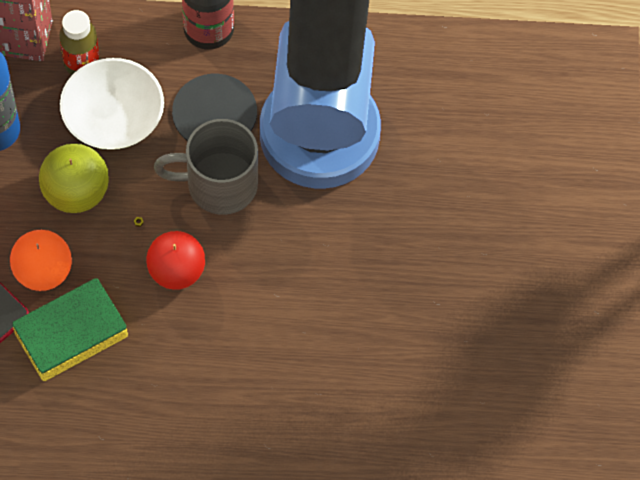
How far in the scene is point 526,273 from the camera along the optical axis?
2.389m

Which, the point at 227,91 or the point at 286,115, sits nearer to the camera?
the point at 286,115

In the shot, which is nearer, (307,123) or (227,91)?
(307,123)

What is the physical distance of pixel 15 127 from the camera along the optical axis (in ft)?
7.948

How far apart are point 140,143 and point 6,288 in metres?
0.232

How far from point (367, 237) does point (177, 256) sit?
0.223 metres

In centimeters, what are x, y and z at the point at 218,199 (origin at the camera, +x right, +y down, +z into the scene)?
(-11.2, -4.5, 237.6)

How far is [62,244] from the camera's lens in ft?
7.659

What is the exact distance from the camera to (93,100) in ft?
8.080

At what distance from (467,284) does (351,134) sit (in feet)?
0.711

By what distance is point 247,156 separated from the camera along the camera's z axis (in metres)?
2.419

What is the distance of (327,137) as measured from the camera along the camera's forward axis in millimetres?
2335

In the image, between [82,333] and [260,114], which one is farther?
[260,114]

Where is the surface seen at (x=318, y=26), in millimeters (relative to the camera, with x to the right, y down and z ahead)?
(-2, -215, 2158)

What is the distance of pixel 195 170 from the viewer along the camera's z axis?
2.342m

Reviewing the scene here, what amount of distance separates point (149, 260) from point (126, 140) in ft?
0.562

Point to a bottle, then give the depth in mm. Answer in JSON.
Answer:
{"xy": [78, 41], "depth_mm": 2416}

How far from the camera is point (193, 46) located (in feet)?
8.206

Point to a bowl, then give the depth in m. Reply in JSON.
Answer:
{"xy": [111, 103], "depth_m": 2.462}
